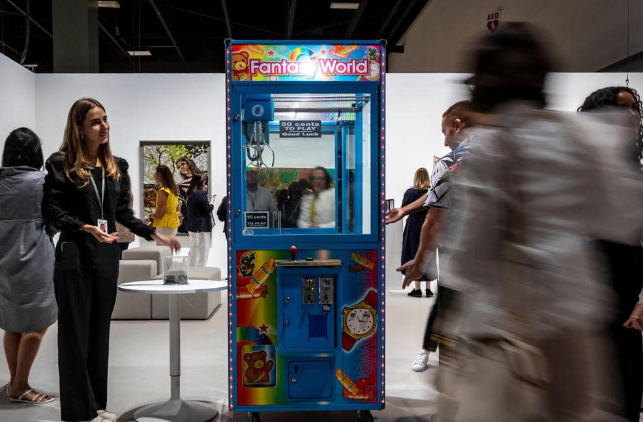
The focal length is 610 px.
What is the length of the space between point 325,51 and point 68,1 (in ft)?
29.0

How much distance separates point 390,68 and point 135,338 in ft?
41.4

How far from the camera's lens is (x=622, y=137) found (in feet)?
5.05

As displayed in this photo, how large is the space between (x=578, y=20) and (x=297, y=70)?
5.39 meters

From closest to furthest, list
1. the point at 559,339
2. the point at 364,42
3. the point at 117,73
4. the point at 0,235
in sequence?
the point at 559,339 → the point at 364,42 → the point at 0,235 → the point at 117,73

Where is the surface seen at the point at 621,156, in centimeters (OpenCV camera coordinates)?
(73, -13, 149)

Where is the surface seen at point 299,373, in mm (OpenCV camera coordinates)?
(-116, 860, 3182)

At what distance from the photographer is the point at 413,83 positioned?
9.17 metres

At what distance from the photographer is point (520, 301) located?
4.56 ft

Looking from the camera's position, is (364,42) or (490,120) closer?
(490,120)

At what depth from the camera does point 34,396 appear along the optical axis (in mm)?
3610

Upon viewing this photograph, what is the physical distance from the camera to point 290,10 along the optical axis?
12.2 metres

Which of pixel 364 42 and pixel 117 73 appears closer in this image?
pixel 364 42

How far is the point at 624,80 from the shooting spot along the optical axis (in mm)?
8178

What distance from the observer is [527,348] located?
4.58ft

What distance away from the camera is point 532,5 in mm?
8027

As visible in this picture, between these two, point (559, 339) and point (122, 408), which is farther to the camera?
point (122, 408)

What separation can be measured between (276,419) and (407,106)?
257 inches

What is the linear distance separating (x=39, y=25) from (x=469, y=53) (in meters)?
13.7

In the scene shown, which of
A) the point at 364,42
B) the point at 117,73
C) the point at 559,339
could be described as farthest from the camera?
the point at 117,73

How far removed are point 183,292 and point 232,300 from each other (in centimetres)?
28

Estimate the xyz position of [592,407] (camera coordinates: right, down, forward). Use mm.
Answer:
(645, 469, 1446)

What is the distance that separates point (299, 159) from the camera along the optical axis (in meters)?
3.28
